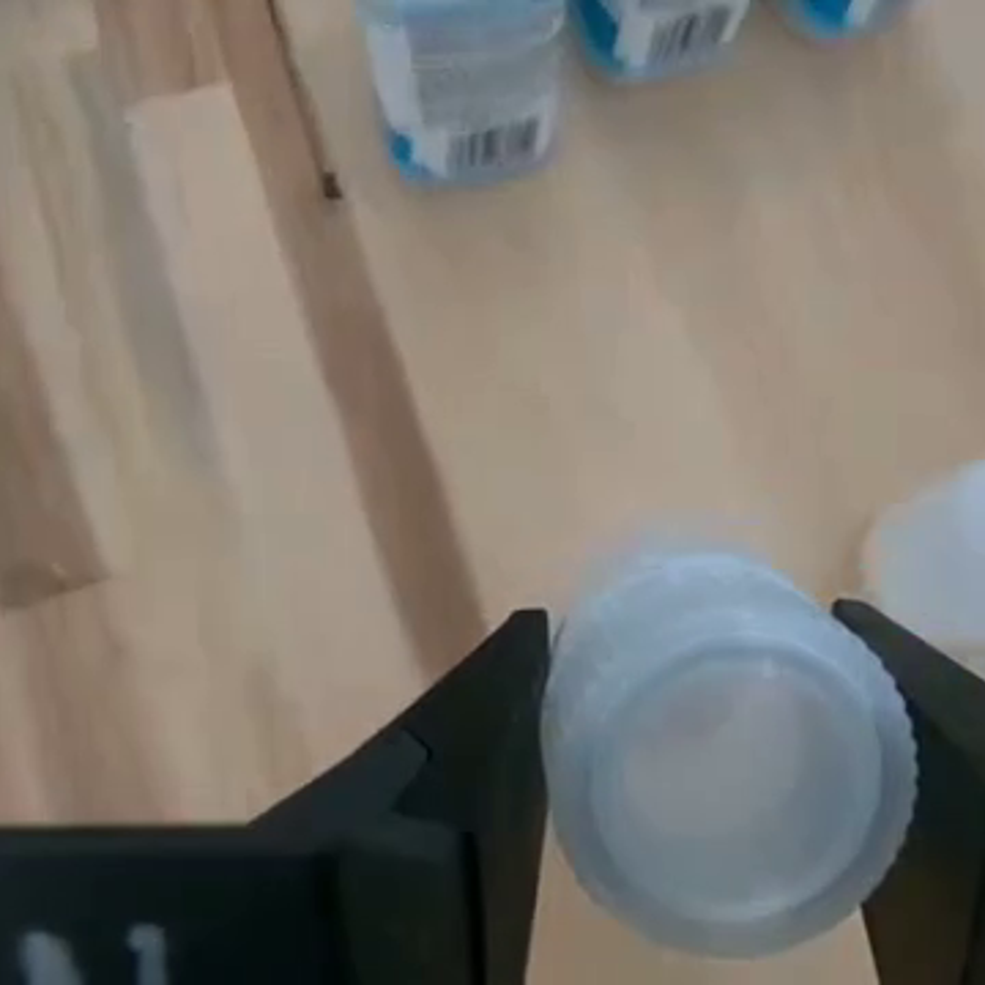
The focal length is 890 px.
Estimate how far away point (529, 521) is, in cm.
18.3
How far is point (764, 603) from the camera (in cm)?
8.2
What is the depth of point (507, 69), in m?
0.169
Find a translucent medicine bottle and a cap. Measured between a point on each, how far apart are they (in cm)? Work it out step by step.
Translucent medicine bottle: pixel (726, 740), depth ≈ 7.9 cm
Cap: pixel (570, 718), depth ≈ 8.0 cm
Gap in the image plane ≈ 1.4 cm
Depth gap = 8.0 - 7.9 = 0.1 cm
Straight-line distance = √(gap in the image plane² + depth gap²) = √(1.4² + 0.1²) = 1.4 cm
